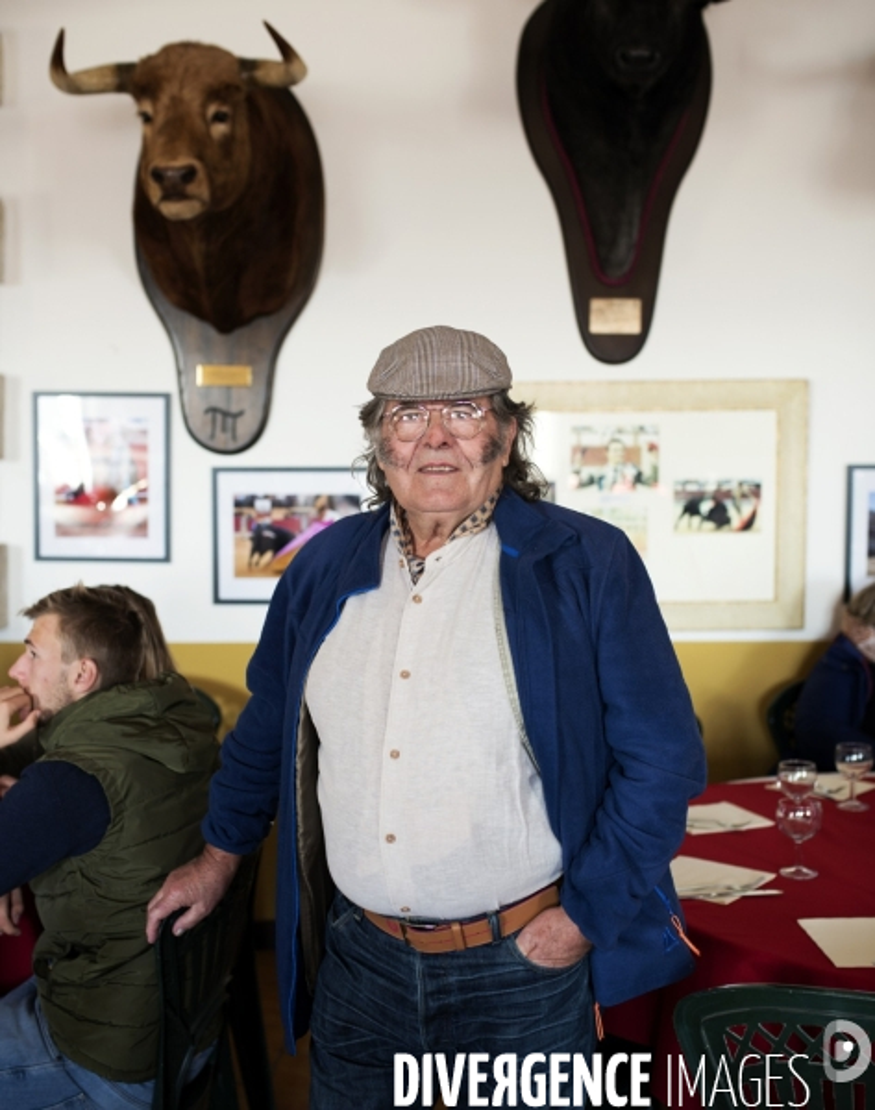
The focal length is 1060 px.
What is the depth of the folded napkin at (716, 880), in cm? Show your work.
Endpoints: (672, 874), (769, 891)
Physical size ≈ 20.2 cm
Apparent size = √((769 - 672)² + (891 - 874)²) = 98 px
Depth = focal length × physical size / apparent size = 1060 × 20.2 / 98 = 218.5 cm
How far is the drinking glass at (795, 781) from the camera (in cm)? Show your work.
Endpoints: (797, 759), (797, 799)
Physical size ≈ 8.6 cm
Apparent size = 799 - 759 = 40 px
Depth = focal length × physical size / apparent size = 1060 × 8.6 / 40 = 227.9 cm
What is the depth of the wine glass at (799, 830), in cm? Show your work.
Endpoints: (799, 798), (799, 880)
Physical size ≈ 16.7 cm
Apparent size = 880 - 798 = 82 px
Depth = focal length × physical size / apparent size = 1060 × 16.7 / 82 = 215.9 cm
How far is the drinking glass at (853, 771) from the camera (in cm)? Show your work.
Endpoints: (854, 742), (854, 812)
Physical size ≈ 17.3 cm
Apparent size = 812 - 742 = 70 px
Depth = focal length × physical size / apparent size = 1060 × 17.3 / 70 = 262.0 cm
